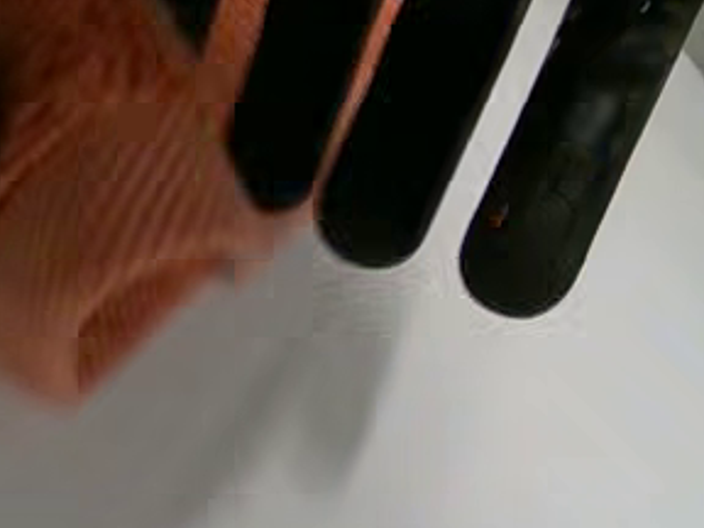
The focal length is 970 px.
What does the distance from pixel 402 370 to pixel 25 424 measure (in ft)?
0.272

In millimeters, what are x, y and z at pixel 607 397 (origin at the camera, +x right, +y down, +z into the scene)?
(61, 32, 242)

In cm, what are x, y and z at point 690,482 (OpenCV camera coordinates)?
(8.3, 5.4, 24.9)

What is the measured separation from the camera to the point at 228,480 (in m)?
0.138

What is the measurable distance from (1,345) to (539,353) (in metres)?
0.142

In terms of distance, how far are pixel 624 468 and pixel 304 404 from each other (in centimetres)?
10.1

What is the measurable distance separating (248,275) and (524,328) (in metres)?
0.087

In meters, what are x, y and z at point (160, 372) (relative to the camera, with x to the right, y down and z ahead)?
(-0.028, 0.016, 0.139)

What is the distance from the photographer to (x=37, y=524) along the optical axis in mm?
111

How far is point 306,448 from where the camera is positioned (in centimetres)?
15.4

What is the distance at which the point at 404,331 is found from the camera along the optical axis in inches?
7.54

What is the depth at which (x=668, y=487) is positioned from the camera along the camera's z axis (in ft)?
0.783

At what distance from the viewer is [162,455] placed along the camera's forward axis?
13.1cm

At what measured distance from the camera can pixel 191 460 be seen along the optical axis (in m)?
0.135

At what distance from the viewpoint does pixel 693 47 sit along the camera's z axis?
576 millimetres

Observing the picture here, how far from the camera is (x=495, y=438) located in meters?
0.195
